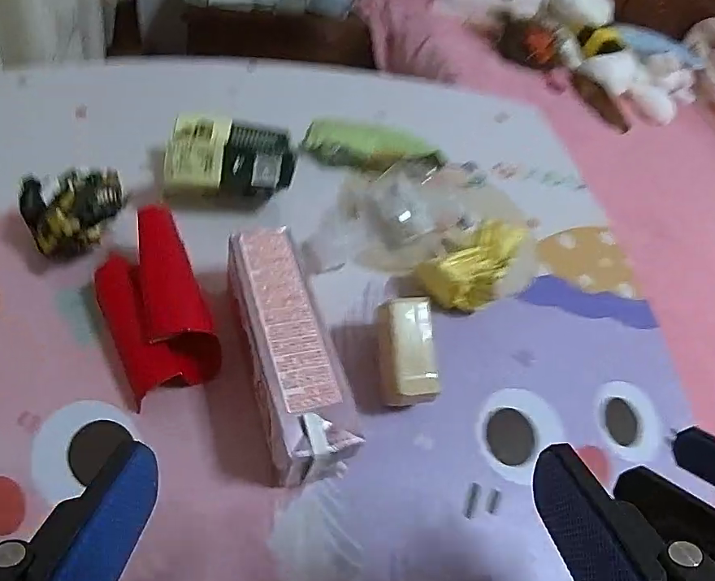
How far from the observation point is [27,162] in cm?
36.1

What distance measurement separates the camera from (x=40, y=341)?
0.275 m

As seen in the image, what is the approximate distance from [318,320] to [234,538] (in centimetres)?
12.7

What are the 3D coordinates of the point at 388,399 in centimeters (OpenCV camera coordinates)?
(1.9, 6.4, 29.1)

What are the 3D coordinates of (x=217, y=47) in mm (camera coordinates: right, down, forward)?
(-322, -572, 1046)

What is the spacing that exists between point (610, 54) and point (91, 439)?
1.237 meters

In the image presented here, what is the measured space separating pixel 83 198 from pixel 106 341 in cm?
9.6

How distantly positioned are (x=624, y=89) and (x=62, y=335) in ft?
3.973

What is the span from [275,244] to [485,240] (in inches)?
6.00

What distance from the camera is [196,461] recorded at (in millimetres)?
259

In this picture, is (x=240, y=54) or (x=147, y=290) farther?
(x=240, y=54)

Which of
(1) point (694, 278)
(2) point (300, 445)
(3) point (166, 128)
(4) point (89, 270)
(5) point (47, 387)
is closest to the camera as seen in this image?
(2) point (300, 445)

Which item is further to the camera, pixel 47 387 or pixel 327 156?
pixel 327 156

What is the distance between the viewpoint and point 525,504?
0.933 ft

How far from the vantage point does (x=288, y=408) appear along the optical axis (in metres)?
0.233

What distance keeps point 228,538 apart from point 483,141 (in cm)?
45.0

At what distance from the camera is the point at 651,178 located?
34.35 inches

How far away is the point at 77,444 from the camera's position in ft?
0.803

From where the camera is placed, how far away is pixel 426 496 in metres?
0.276

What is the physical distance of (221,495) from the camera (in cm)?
25.0

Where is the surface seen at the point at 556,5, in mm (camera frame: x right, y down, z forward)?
(515, -738, 1070)

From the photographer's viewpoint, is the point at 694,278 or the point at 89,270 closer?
the point at 89,270

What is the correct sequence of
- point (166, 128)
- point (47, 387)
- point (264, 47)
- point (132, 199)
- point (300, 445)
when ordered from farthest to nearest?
point (264, 47), point (166, 128), point (132, 199), point (47, 387), point (300, 445)
